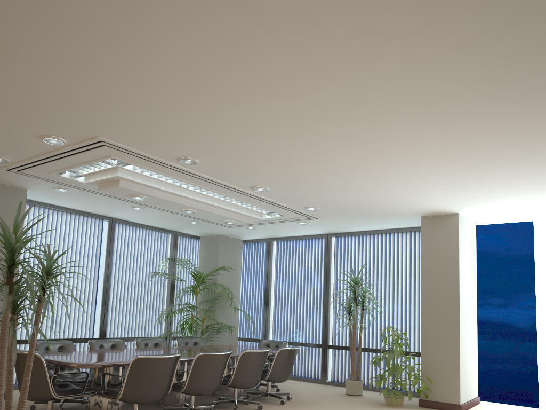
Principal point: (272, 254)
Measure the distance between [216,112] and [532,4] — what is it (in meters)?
2.42

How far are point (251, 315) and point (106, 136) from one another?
6792 mm

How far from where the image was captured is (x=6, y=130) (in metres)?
4.65

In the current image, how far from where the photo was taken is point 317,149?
4.82 meters

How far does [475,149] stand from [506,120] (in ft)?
2.33

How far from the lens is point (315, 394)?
8.17m

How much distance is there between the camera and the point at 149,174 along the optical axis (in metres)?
6.05

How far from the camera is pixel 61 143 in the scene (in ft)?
16.0

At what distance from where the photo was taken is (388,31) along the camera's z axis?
2.78m

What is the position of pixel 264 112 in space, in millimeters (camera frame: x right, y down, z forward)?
(-70, -1206, 3993)

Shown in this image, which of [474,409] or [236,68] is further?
[474,409]

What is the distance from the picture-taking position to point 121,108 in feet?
13.2

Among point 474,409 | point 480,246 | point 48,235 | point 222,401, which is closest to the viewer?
point 222,401

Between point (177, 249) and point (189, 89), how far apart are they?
6.87 m

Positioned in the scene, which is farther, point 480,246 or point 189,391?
point 480,246

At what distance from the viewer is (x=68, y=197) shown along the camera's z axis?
7411mm

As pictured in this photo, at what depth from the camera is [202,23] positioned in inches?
110

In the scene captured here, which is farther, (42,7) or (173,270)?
(173,270)

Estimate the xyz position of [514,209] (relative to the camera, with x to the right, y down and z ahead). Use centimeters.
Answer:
(359, -68, 698)

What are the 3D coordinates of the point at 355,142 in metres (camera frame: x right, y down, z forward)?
(0.80, -1.10, 4.59)

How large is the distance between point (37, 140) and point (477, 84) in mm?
4211

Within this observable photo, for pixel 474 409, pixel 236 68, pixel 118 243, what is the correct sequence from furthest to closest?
pixel 118 243, pixel 474 409, pixel 236 68

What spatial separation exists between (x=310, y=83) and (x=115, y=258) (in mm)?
6740
